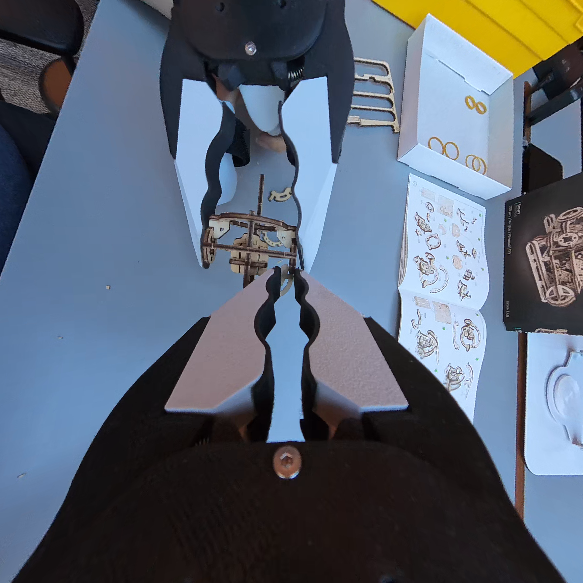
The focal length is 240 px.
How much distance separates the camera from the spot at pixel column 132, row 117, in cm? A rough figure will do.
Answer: 21 cm
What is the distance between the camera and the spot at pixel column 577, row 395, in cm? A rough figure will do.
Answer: 38 cm
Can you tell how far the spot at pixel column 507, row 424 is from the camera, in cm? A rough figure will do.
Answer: 34 cm
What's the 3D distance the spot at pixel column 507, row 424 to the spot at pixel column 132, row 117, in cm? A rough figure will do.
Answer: 56 cm
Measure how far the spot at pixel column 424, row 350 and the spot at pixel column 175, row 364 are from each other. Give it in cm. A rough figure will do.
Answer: 29 cm
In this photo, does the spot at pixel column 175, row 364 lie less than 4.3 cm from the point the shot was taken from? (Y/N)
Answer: N
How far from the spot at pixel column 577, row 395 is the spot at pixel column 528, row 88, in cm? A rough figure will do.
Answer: 52 cm
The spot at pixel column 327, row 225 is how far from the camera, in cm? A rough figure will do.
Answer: 27 cm
